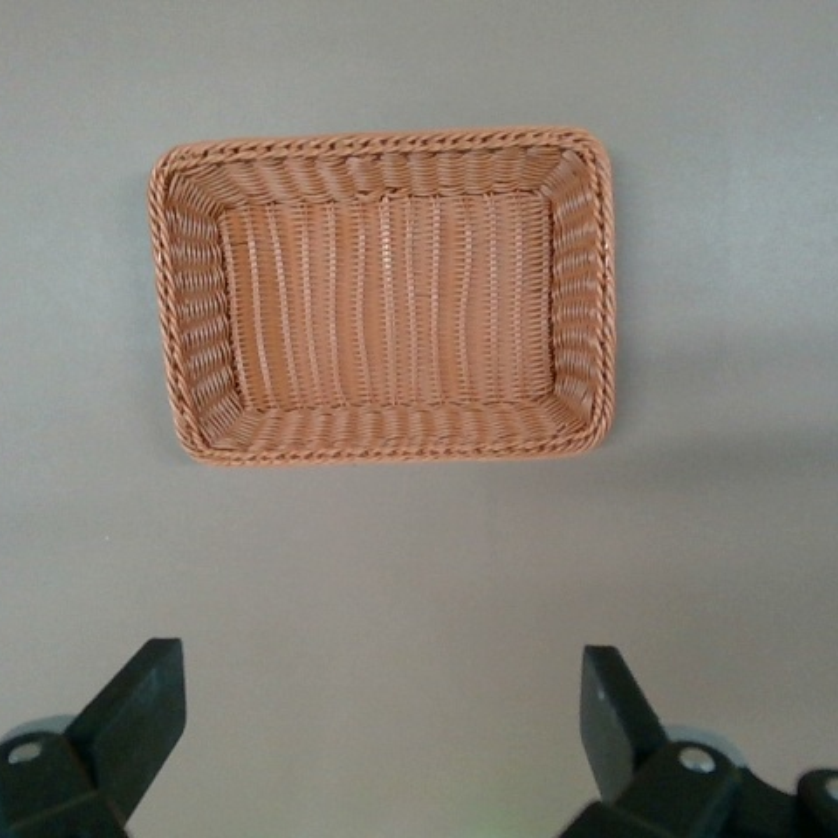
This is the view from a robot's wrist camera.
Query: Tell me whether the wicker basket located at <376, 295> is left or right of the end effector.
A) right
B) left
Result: B
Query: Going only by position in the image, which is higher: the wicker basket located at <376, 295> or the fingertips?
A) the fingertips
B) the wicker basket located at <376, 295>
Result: B
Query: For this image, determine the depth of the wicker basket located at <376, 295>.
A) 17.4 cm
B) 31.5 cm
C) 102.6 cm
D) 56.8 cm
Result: D
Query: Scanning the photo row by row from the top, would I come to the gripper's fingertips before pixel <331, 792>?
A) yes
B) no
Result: A
